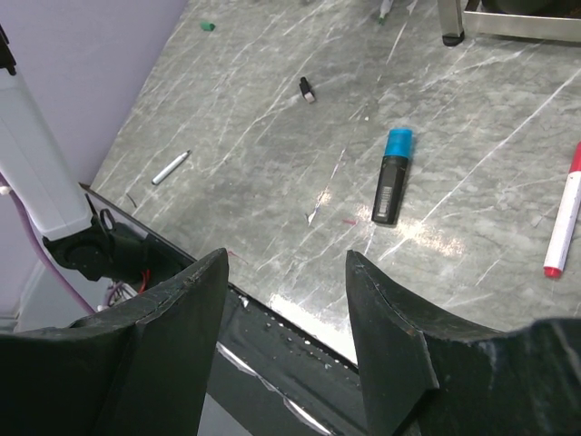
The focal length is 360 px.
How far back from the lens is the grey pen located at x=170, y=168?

Approx. 58.5 centimeters

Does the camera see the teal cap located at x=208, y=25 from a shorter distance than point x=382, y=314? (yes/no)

No

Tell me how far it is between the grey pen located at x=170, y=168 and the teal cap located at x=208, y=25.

Approx. 28.9 centimeters

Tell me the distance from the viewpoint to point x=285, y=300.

Approx. 41.3 centimeters

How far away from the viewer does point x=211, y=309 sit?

Approx. 12.2 centimeters

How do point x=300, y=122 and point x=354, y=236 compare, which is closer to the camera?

Point x=354, y=236

